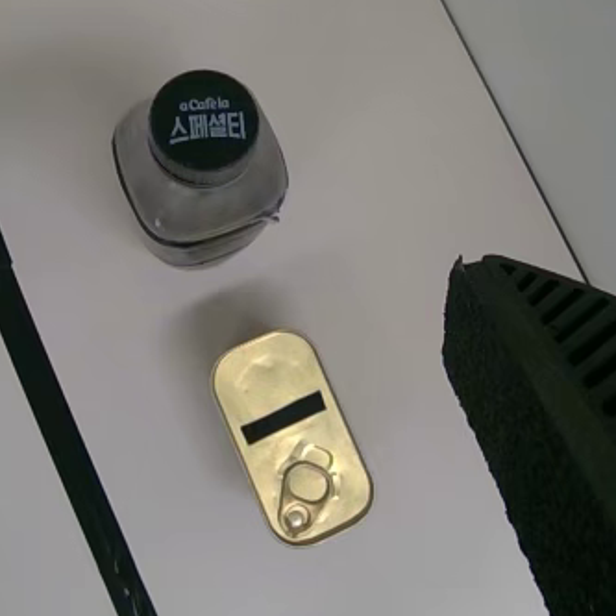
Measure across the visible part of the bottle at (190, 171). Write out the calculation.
True span ≈ 6.3 cm
Opposite edges: (128, 198), (275, 135)
Span in pixels = √((275 - 128)² + (198 - 135)²) = 160 px
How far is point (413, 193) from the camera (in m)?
0.432
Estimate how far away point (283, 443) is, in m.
0.354
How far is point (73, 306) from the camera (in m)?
0.400
